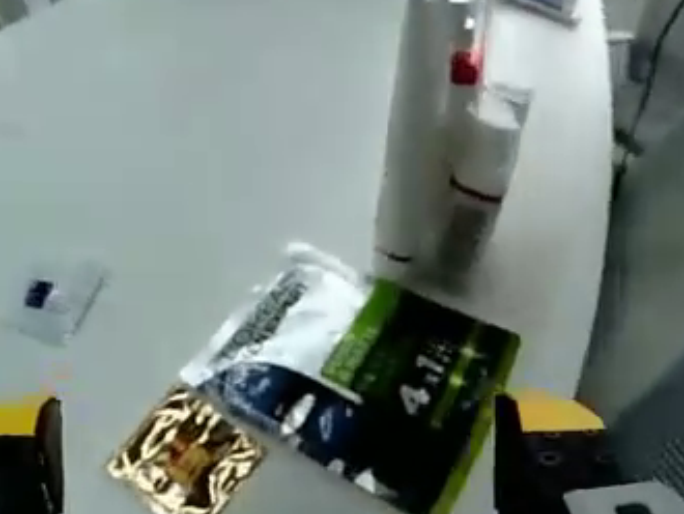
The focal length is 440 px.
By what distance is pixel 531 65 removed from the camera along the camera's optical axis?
485 mm

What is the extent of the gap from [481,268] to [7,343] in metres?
0.318

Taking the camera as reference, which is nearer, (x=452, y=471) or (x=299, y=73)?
(x=452, y=471)

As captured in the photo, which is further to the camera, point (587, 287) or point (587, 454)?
point (587, 287)

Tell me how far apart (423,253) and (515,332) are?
0.250ft

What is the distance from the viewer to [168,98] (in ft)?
1.359

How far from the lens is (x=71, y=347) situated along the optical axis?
230 millimetres

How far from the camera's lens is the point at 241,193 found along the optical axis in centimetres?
32.1

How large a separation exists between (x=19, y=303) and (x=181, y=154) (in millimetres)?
185

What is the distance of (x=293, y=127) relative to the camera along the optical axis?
1.239ft

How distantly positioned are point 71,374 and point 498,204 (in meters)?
0.254

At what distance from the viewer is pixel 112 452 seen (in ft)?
0.632

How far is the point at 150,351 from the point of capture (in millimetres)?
234

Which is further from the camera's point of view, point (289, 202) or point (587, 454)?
point (289, 202)

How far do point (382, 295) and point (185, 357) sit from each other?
120 millimetres

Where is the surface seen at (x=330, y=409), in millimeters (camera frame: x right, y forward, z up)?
(-4, 217, -78)

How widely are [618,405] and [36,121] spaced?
0.600m

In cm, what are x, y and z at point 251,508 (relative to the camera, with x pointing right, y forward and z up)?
(-3.7, 18.3, -12.2)

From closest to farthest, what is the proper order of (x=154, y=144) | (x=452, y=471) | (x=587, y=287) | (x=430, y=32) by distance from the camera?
(x=430, y=32) → (x=452, y=471) → (x=587, y=287) → (x=154, y=144)

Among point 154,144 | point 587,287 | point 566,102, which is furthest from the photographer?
point 566,102

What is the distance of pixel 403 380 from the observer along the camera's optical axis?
227mm

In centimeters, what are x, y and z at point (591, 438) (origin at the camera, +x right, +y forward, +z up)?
(6.1, 8.6, -4.4)

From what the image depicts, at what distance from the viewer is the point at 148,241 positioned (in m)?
0.288
